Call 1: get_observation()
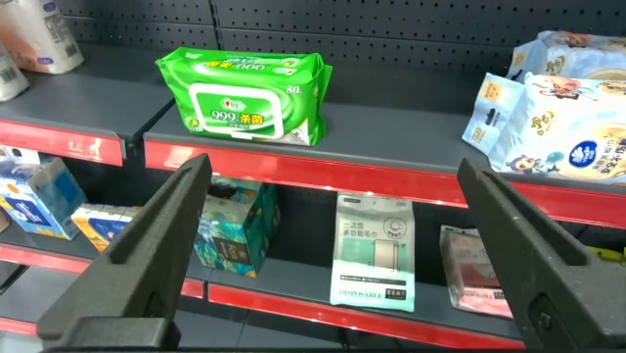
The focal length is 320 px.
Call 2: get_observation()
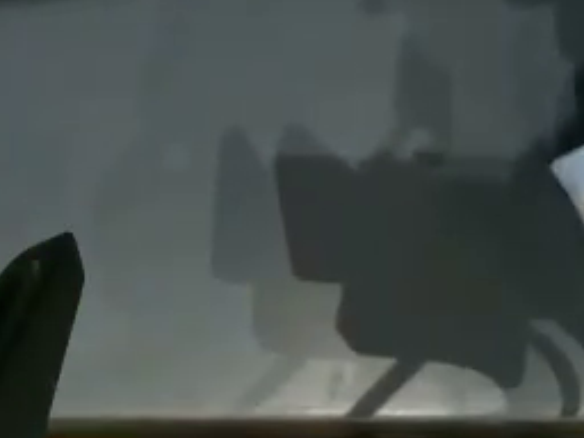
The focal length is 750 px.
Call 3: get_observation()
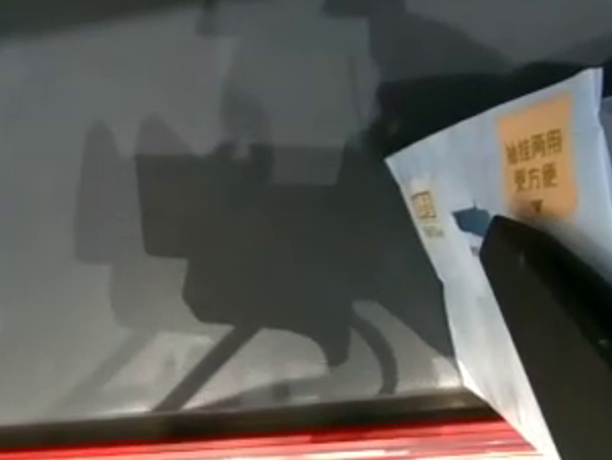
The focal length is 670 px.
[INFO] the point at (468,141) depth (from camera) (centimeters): 14.8
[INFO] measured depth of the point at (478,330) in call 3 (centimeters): 17.2
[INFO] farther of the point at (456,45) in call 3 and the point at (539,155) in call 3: point at (456,45) in call 3
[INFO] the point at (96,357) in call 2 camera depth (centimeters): 23.0
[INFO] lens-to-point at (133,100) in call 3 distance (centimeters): 21.9
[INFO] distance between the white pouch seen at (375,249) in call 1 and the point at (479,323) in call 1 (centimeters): 25.2
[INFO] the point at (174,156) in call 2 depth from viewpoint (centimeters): 23.0
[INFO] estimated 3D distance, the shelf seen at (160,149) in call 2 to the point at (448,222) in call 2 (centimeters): 8.9
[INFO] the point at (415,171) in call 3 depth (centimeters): 18.6
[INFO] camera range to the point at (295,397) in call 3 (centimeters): 21.1
